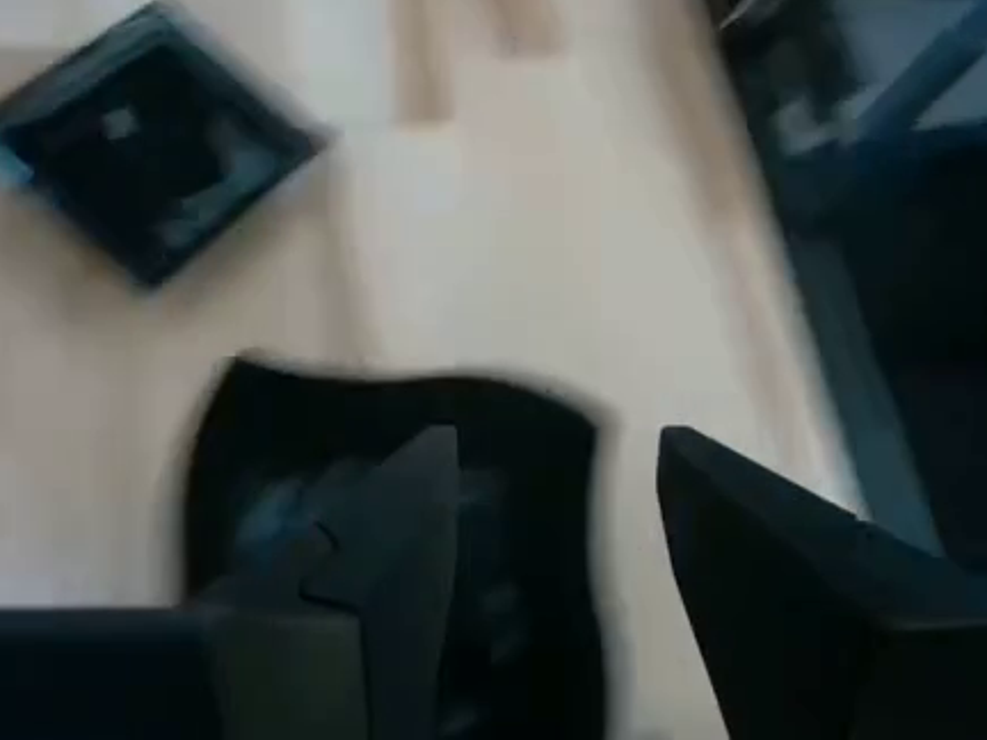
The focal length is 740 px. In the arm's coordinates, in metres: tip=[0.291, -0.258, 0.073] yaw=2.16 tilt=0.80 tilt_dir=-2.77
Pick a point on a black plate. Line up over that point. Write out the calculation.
Black plate: pixel (526, 462)
Spot straight below the gripper: (484, 535)
Error right in the picture ≈ 0.009 m
Error up in the picture ≈ 0.015 m
Picture right, in the arm's axes = (cos(yaw), sin(yaw)) = (cos(2.16), sin(2.16)) = (-0.556, 0.831)
Picture up, in the arm's axes = (-sin(yaw), cos(yaw)) = (-0.831, -0.556)
Move = error right · picture right + error up · picture up = 0.009 · (-0.556, 0.831) + 0.015 · (-0.831, -0.556) = (-0.017, -0.001) m
Goal = tip + move = (0.291, -0.258) + (-0.017, -0.001) = (0.274, -0.259) m
Length of the move = √((-0.017)² + (-0.001)²) = 0.017 m
Already lined up (within 0.02 m)? 0.017 < 0.02, so yes
